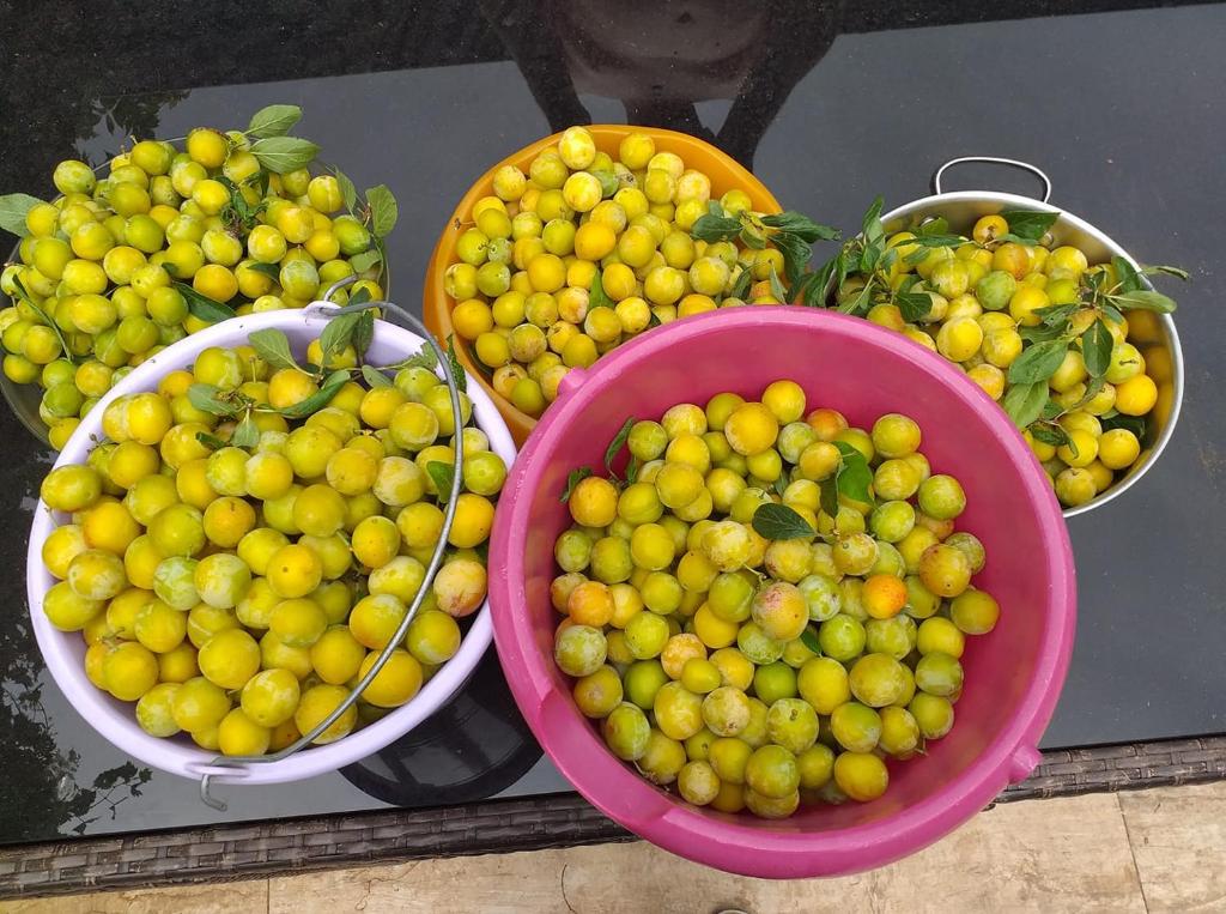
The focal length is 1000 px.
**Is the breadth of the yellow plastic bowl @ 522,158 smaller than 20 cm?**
nope

